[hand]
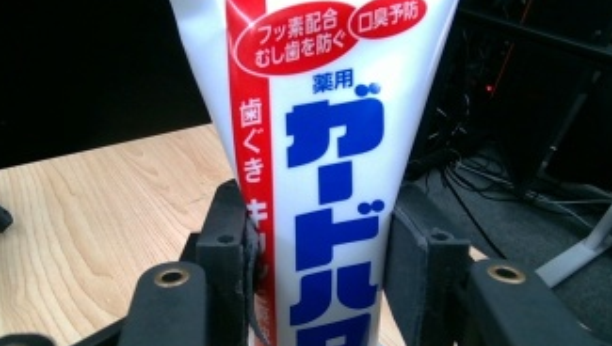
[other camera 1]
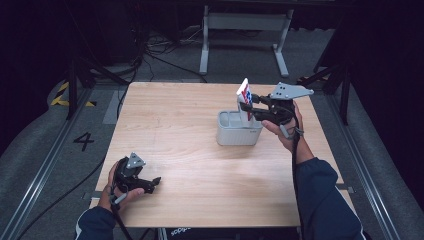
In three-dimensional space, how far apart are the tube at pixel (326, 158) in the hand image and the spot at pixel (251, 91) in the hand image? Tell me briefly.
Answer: Best guess: 0.8 in.
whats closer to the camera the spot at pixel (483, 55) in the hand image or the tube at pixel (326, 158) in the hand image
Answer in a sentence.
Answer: It looks like the tube at pixel (326, 158) in the hand image is nearer.
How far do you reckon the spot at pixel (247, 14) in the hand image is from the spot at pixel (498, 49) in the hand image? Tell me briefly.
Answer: Looks like 79.7 in.
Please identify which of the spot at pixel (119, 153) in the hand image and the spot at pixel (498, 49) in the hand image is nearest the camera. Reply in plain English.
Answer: The spot at pixel (119, 153) in the hand image, by the look of it.
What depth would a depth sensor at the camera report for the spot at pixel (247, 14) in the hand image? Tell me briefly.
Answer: Close to 2.6 in.
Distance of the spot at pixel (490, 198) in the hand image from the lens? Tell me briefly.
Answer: Estimated at 71.1 in.
